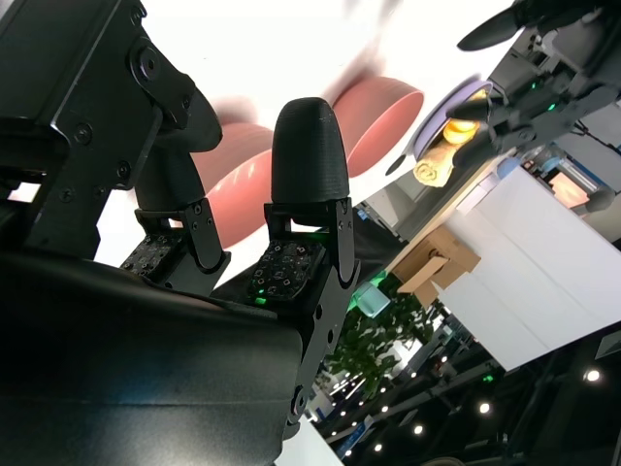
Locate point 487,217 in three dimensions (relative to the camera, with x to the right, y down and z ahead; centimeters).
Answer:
(93.1, -9.4, 203.8)

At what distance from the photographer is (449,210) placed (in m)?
1.912

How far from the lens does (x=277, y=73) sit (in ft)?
1.033

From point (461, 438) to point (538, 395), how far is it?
2.873 ft

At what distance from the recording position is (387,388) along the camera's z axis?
14.131 feet

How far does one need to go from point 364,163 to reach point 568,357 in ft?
12.772

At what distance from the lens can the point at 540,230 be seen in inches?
74.26

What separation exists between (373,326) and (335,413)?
1.593 metres

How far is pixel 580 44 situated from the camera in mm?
245

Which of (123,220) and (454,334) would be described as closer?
(123,220)

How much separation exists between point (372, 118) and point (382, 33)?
0.089 metres

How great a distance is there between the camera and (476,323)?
2196 millimetres

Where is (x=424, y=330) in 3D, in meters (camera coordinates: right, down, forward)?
(1.046, 0.895, 3.595)

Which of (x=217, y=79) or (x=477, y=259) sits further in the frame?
(x=477, y=259)

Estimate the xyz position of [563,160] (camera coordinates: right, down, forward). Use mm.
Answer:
(1381, -413, 2092)

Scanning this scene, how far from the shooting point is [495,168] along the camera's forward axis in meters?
1.885

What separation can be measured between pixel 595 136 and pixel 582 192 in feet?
1.853

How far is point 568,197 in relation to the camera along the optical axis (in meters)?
2.065

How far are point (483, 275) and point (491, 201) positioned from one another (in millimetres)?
414

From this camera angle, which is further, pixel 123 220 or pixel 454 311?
pixel 454 311

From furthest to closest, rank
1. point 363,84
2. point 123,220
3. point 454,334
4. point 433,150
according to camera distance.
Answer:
point 454,334, point 433,150, point 363,84, point 123,220

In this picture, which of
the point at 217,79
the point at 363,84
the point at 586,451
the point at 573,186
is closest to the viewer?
the point at 217,79

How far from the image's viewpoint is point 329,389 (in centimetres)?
415.8
